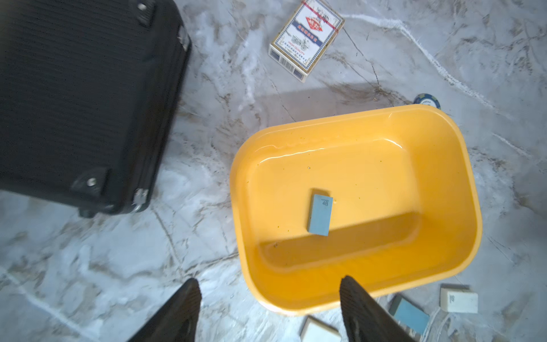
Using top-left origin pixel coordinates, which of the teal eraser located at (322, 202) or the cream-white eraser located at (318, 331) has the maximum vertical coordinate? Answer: The cream-white eraser
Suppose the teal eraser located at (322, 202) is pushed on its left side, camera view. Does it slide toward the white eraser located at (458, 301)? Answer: Yes
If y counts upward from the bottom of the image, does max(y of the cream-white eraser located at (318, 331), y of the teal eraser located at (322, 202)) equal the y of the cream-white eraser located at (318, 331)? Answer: No
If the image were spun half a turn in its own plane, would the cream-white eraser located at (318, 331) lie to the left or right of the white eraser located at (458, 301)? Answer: Right
